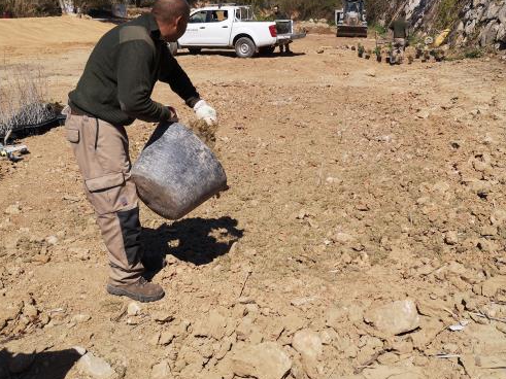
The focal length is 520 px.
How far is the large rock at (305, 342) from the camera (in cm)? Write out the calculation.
Opposite edges: (291, 343), (322, 344)
True size ≈ 15.0 cm
Size in pixels = sqrt((322 - 291)^2 + (344 - 343)^2) = 31 px
Depth = focal length * true size / size in pixels = 520 * 15.0 / 31 = 251.6 cm
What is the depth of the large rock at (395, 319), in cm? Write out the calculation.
Opposite edges: (365, 322), (417, 309)
True size ≈ 26.6 cm
Size in pixels = sqrt((417 - 365)^2 + (322 - 309)^2) = 54 px
Depth = focal length * true size / size in pixels = 520 * 26.6 / 54 = 256.1 cm
